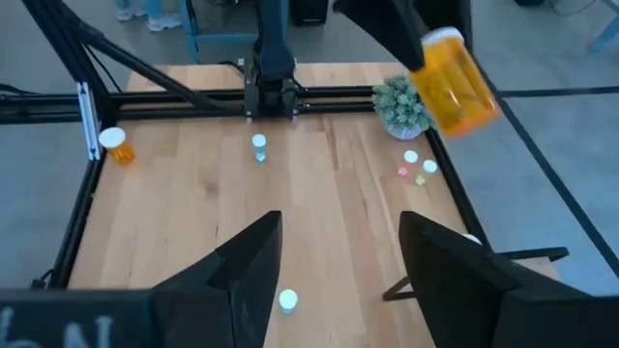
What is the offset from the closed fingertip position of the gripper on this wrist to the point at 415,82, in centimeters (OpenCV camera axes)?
(7.0, -8.8, 12.7)

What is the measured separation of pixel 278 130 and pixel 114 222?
376mm

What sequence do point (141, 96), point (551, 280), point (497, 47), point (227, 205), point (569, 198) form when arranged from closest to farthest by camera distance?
point (551, 280) → point (227, 205) → point (141, 96) → point (569, 198) → point (497, 47)

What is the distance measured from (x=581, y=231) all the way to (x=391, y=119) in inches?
62.16

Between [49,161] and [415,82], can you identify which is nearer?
[415,82]

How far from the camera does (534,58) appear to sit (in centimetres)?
247.1

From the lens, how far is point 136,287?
0.51 metres

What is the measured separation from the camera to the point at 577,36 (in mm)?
2704

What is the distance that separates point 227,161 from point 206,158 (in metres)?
0.05

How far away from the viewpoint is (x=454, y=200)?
2.135 feet

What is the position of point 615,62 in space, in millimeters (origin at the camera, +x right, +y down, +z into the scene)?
(2478, -903, 2508)

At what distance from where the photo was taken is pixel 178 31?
2243mm

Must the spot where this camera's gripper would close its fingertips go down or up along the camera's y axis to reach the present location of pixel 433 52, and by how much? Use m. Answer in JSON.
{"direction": "up", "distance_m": 0.105}

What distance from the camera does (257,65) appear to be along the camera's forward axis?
65.5 cm

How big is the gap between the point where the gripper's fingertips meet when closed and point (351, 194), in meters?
0.54

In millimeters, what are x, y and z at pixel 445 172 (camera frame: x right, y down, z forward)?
(297, -4, 682)

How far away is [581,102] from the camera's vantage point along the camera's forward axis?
218.5 centimetres

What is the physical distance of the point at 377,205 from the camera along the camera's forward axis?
631 millimetres

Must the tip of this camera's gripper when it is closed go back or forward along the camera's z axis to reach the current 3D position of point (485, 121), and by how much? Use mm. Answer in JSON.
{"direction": "forward", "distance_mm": 104}

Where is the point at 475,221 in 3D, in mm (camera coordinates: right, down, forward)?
(325, 93, 608)

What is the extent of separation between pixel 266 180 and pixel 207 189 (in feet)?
0.39

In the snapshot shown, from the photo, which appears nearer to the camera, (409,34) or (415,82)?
(409,34)

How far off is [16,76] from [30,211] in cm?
106.5

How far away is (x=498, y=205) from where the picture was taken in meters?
1.63

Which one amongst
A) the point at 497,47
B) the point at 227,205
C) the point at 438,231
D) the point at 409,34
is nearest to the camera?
the point at 438,231

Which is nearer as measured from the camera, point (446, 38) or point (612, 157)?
point (446, 38)

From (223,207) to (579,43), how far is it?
11.180ft
